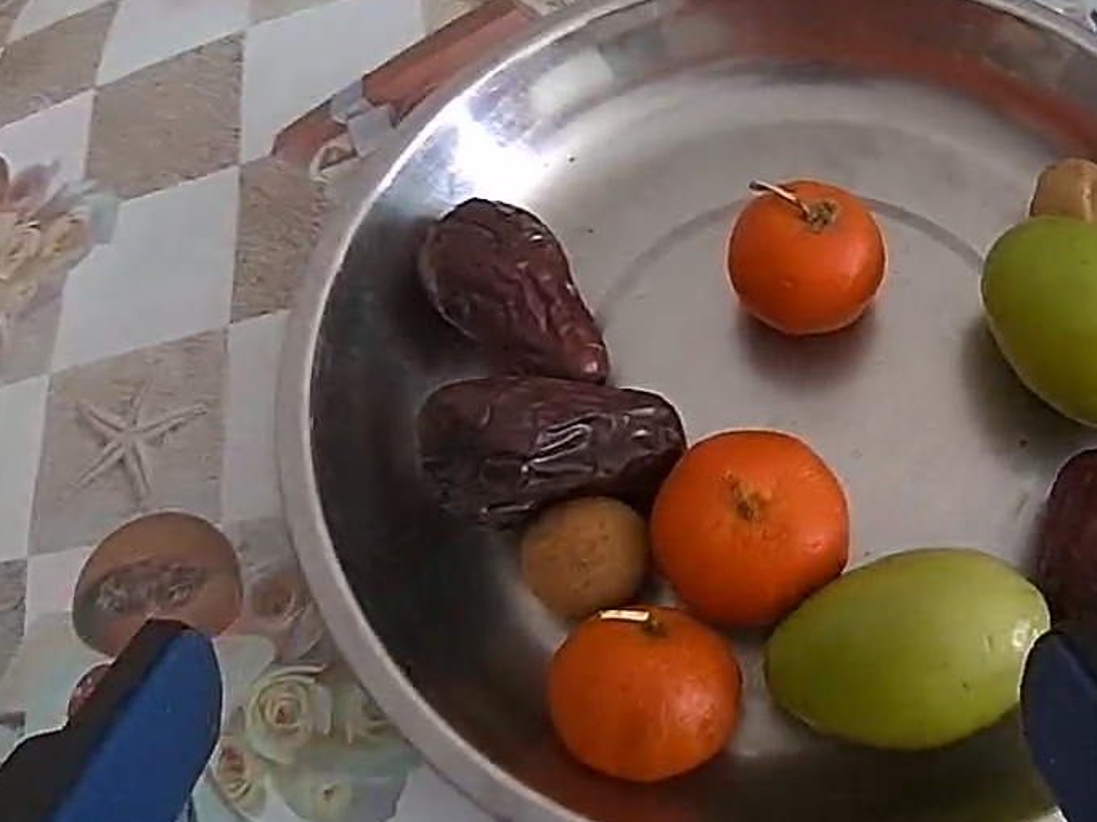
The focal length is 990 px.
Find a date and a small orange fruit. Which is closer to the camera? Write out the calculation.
Date: at (506, 448), depth ≈ 19.4 cm
Small orange fruit: at (640, 687), depth ≈ 16.7 cm
Comparison: 16.7 < 19.4
Closer to the camera: small orange fruit
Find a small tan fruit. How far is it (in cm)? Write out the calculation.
Location: (587, 549)
Endpoints: (522, 577), (646, 536)
Apparent span = sqrt((646 - 522)^2 + (577 - 536)^2) = 131 px
Actual span ≈ 2.7 cm
Depth = focal length * actual span / apparent span = 990 * 2.7 / 131 = 20.4 cm
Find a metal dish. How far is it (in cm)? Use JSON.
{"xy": [925, 92], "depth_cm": 25.7}
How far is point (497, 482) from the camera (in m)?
0.20
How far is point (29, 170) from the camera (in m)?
0.32
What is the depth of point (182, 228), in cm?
28.8
